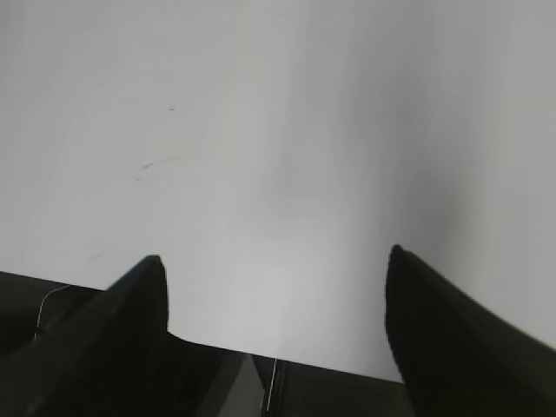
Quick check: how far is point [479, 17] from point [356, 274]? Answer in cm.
20.4 cm.

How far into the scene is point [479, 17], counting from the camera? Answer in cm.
30.7 cm.

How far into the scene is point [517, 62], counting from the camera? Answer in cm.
30.4 cm.

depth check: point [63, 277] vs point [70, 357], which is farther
Point [63, 277].

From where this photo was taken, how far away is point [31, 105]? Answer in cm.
32.5 cm.

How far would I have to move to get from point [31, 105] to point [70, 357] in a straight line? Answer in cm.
31.0 cm.

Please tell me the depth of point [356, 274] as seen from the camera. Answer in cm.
30.5 cm.

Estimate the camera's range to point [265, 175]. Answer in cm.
31.2 cm.

